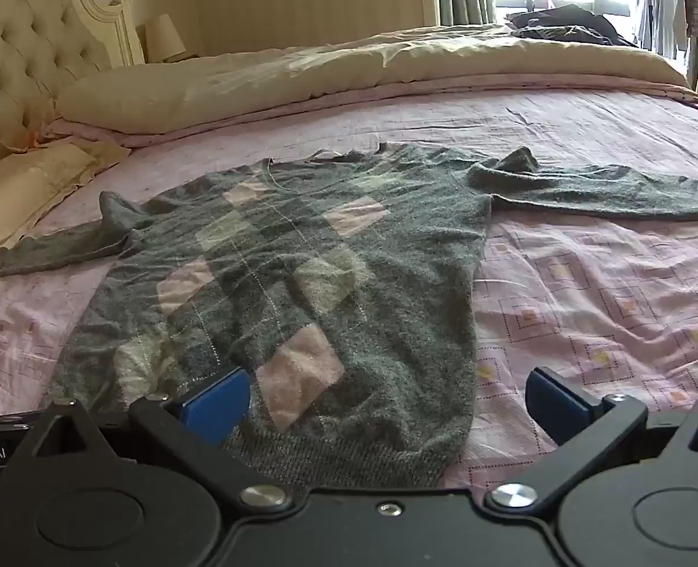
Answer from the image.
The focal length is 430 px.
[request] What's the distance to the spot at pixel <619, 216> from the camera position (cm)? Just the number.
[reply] 34.5
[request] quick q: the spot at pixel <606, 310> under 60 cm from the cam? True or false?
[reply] True
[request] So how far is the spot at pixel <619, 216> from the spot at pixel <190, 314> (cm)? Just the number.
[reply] 39.9
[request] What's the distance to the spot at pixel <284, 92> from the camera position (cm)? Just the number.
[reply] 87.6
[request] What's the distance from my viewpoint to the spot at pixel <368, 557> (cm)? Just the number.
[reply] 4.7
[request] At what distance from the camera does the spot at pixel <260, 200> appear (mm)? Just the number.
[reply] 486
